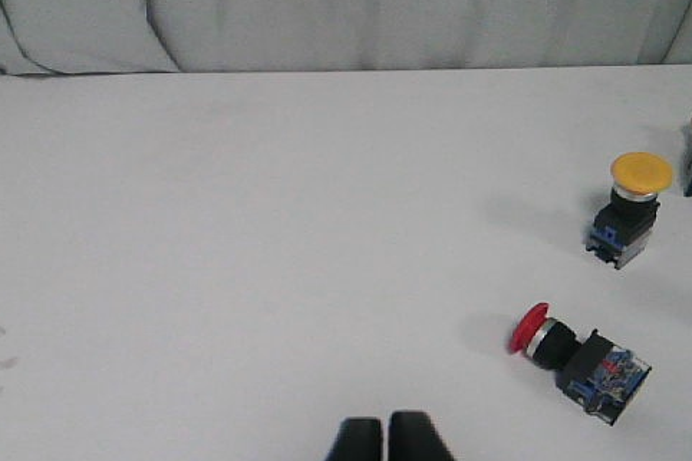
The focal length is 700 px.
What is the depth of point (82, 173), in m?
0.565
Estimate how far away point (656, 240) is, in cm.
52.3
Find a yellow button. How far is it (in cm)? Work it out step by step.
Position in the image: (643, 173)
Endpoints: (612, 173), (671, 173)
Apparent size = 671 − 612 = 59 px
Actual size ≈ 3.8 cm
Depth = focal length × actual size ÷ apparent size = 700 × 3.8 ÷ 59 = 45.1 cm
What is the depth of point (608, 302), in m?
0.484
